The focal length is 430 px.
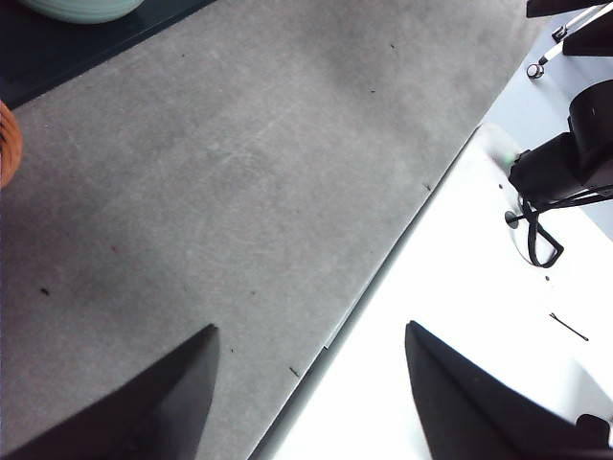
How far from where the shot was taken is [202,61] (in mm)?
340

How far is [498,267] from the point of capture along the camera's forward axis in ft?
1.380

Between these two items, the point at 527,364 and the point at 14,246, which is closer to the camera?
the point at 14,246

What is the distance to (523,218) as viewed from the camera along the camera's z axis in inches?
17.84

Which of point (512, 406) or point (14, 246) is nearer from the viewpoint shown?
point (512, 406)

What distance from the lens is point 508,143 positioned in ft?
1.627

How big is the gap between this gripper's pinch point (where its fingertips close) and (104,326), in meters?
0.177

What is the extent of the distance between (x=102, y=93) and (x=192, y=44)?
85 millimetres

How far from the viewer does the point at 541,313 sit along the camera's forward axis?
1.406 ft

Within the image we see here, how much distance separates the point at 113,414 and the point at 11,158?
174mm

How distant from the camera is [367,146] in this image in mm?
395

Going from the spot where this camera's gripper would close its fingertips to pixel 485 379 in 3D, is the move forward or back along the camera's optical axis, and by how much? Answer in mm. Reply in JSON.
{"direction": "back", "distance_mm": 35}

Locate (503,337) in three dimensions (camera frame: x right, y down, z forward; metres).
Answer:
(0.171, 0.097, 0.394)

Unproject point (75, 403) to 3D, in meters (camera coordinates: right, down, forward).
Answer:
(-0.127, 0.092, 0.233)

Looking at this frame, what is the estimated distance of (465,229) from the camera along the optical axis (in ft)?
1.366

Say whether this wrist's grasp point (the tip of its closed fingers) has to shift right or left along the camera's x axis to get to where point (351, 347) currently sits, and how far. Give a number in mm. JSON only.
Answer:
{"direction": "right", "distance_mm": 27}

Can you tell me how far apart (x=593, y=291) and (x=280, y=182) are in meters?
0.378

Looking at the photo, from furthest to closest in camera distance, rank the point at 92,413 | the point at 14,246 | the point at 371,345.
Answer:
the point at 371,345 > the point at 14,246 > the point at 92,413

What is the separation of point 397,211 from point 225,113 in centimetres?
16.8

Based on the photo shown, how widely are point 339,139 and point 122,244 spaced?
20.1 centimetres

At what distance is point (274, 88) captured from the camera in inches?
14.39

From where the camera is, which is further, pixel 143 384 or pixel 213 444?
pixel 213 444

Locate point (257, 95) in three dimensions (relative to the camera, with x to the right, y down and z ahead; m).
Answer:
(-0.046, -0.110, 0.355)

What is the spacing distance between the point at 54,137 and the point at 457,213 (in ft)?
1.102

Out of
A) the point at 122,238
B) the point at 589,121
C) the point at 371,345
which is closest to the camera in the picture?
the point at 122,238

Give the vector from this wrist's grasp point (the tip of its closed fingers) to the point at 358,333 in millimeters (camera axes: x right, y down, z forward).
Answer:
(33, 47, 204)

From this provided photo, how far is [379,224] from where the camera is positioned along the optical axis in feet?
1.219
